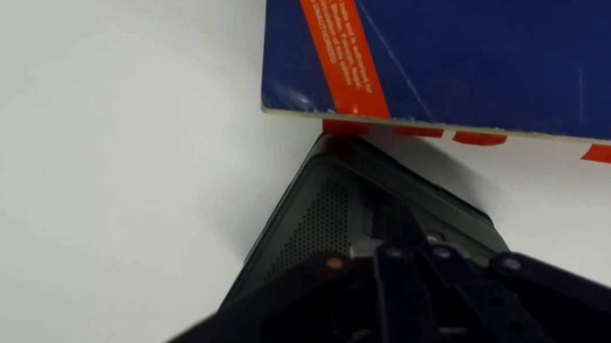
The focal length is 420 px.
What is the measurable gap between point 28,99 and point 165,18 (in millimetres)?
110

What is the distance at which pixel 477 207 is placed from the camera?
0.272m

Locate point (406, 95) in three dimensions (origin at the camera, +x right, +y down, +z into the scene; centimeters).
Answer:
(5.0, -3.8, 21.0)

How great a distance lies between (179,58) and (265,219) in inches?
4.52

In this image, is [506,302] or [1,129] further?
[1,129]

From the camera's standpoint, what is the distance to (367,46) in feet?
0.684

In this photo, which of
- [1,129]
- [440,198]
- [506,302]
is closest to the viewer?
[506,302]

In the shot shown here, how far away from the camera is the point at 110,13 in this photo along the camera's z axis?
0.862ft

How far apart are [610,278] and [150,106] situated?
1.043ft

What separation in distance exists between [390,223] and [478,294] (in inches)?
2.11

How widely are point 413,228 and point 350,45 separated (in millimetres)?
105

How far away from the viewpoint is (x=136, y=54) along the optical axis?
0.875 feet

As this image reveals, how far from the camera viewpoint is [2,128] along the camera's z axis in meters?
0.292

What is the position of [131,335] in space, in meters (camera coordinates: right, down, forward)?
(-0.132, 0.125, 0.322)

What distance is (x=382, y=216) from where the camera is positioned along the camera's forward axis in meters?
0.155

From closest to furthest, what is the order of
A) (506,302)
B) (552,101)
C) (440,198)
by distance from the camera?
(506,302) < (552,101) < (440,198)

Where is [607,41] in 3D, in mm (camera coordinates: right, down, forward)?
(140, -61, 197)

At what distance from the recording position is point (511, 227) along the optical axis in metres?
0.272

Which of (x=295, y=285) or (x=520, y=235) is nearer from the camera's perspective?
(x=295, y=285)

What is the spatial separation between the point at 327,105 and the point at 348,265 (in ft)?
0.370

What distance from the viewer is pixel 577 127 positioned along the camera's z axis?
205 millimetres

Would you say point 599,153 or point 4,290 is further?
point 4,290

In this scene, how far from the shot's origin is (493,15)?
202mm
